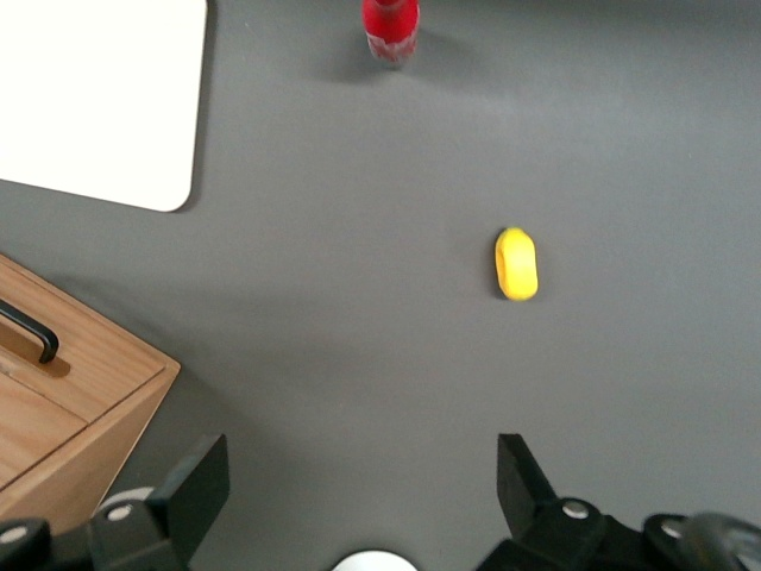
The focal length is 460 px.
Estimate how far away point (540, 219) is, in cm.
55.0
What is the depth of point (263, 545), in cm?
66.9
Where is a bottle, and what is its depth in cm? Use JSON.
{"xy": [389, 20], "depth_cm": 38.0}
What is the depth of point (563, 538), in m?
0.086
